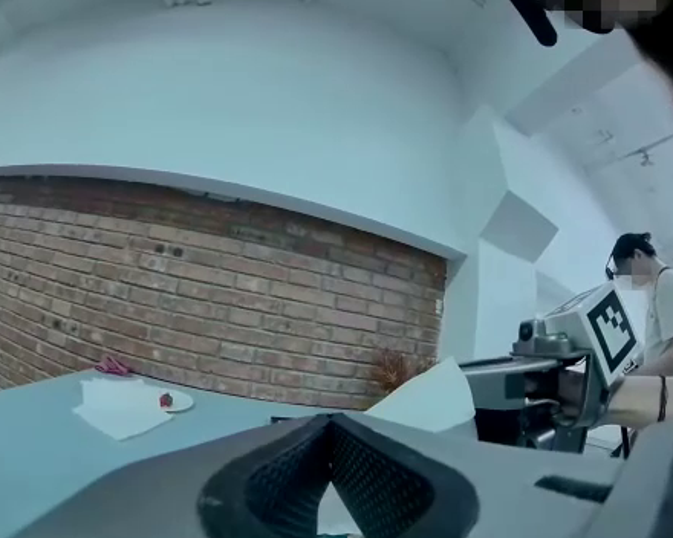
### How far into the scene is the tissue at column 435, row 395, counting from the camera (inches)? Answer in a sentence.
Its depth is about 5.6 inches.

### How far into the scene is the point at column 299, row 144, counting from the camera (inches)? Tell me briefly.
Looks like 31.0 inches.

### Using depth, how far is the tissue at column 435, row 395 from the point at column 407, row 352 (inches)? Tell me briefly.
Close to 31.0 inches.

### Do you think the point at column 225, row 309 or the point at column 344, row 272 is closer to the camera? Tell me briefly.
The point at column 225, row 309, I think.

### Between the point at column 354, row 499 and the point at column 299, row 144, what's the distance (inches)? Tell me briefly.
Approximately 35.9 inches.

### how far away is the point at column 407, row 352 from the camera in this shot
Answer in inches. Tell me briefly.
Maybe 34.0 inches.

